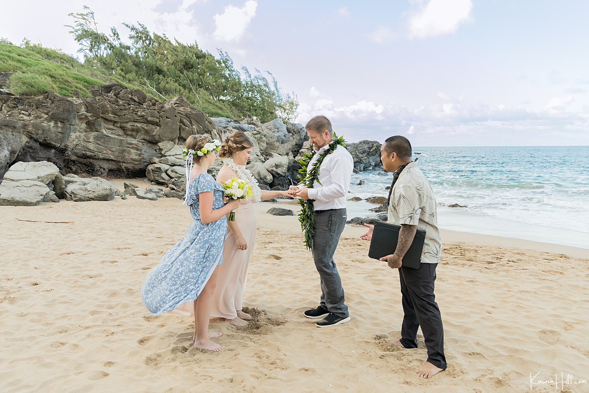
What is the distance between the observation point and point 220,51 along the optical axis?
4347 centimetres

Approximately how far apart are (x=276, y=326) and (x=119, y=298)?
2.37m

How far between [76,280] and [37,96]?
15500 millimetres

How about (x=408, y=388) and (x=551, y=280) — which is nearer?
(x=408, y=388)

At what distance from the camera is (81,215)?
1101 centimetres

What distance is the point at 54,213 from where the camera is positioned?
436 inches

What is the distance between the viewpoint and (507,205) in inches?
704

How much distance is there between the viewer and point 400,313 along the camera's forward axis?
4.71m

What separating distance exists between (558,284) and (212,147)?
19.9ft

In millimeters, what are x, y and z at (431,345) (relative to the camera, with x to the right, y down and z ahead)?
(1215, 1311, 3234)

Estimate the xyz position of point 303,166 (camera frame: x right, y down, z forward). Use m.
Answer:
(0.11, -0.38, 4.62)

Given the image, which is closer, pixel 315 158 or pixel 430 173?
pixel 315 158

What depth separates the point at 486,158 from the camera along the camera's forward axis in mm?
67062

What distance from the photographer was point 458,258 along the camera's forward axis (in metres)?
7.92

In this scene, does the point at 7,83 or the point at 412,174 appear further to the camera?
the point at 7,83

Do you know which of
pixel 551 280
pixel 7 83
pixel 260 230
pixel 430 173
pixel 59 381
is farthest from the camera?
pixel 430 173

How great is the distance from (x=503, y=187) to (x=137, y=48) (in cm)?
3912

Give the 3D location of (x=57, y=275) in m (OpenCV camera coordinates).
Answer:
(-3.75, 1.25, 5.80)

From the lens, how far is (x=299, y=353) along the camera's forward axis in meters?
3.62

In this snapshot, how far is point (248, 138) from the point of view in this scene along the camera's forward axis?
4105 millimetres

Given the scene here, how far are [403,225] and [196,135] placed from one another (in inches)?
85.2

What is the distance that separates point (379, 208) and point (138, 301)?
1290cm

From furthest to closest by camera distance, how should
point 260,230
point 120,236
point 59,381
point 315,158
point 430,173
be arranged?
point 430,173, point 260,230, point 120,236, point 315,158, point 59,381
